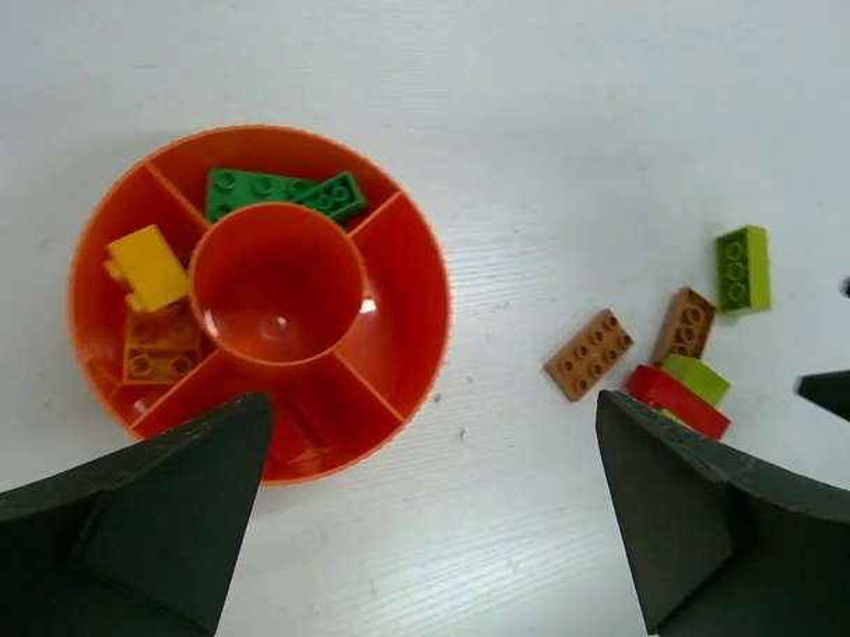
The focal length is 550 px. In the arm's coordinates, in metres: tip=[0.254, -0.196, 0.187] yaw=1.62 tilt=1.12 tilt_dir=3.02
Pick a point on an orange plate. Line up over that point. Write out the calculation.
Orange plate: pixel (383, 310)
Going straight down, the gripper lands at: (359, 425)
Gap right in the image ≈ 0.020 m
Gap up in the image ≈ 0.067 m
Image right, in the arm's axes = (cos(yaw), sin(yaw)) = (cos(1.62), sin(1.62)) = (-0.049, 0.999)
Image up, in the arm's axes = (-sin(yaw), cos(yaw)) = (-0.999, -0.049)
Move = gap right × image right + gap up × image up = 0.020 × (-0.049, 0.999) + 0.067 × (-0.999, -0.049) = (-0.068, 0.017) m
Target = tip + move = (0.254, -0.196) + (-0.068, 0.017) = (0.186, -0.179) m
Distance to move = √((-0.068)² + 0.017²) = 0.070 m
Already lined up (within 0.02 m)? 0.070 ≥ 0.02, so no
